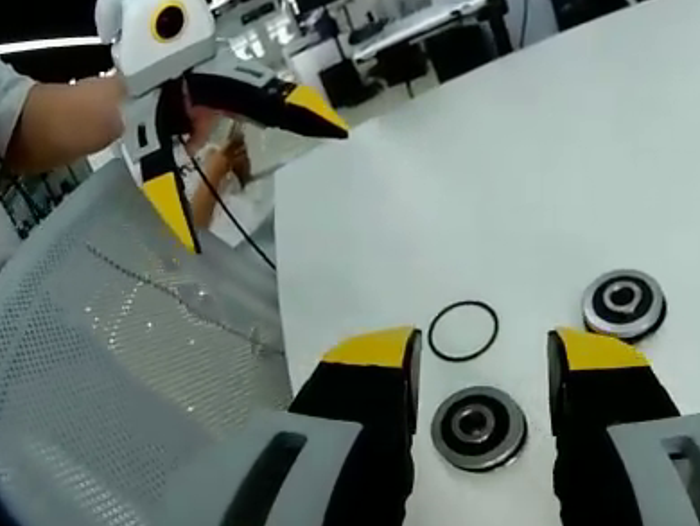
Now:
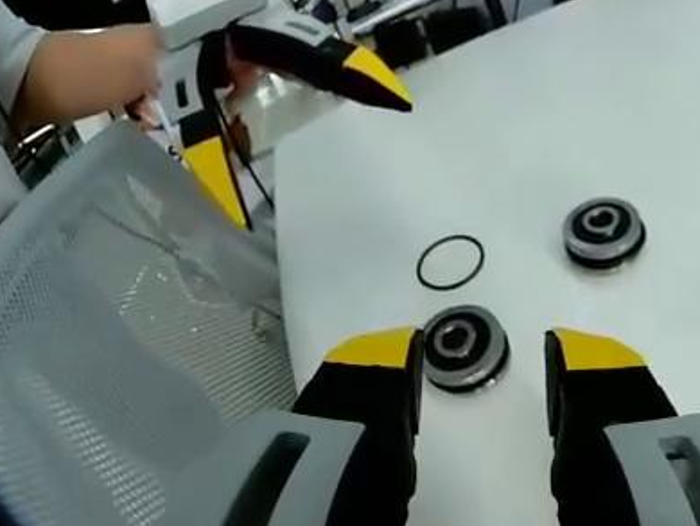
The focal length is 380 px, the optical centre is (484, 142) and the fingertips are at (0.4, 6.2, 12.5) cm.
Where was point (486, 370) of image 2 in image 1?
[506, 453]
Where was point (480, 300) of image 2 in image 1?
[496, 377]
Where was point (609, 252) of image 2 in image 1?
[631, 330]
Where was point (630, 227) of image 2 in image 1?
[652, 302]
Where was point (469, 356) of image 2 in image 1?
[488, 441]
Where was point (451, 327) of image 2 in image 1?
[468, 411]
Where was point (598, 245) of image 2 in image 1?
[620, 324]
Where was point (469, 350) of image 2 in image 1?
[488, 436]
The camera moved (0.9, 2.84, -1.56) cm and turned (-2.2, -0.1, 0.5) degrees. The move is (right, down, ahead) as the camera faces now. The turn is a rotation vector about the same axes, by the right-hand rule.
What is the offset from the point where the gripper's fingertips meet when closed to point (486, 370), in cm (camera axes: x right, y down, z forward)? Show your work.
Match in image 1: (506, 453)
Lens distortion: too large to triangulate
Depth: about 13.6 cm
Right of the camera: about 0.1 cm
Down from the camera: about 9.4 cm
Offset = (right, down, depth) - fingertips = (0.1, 9.4, 13.6) - (0.4, 6.2, 12.5) = (-0.3, 3.2, 1.1) cm
Between the fingers? no
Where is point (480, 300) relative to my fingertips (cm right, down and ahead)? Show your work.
Match in image 1: (496, 377)
Lens distortion: too large to triangulate
Depth: about 18.8 cm
Right of the camera: about -0.2 cm
Down from the camera: about 8.4 cm
Offset = (right, down, depth) - fingertips = (-0.2, 8.4, 18.8) - (0.4, 6.2, 12.5) = (-0.6, 2.2, 6.3) cm
Between the fingers? no
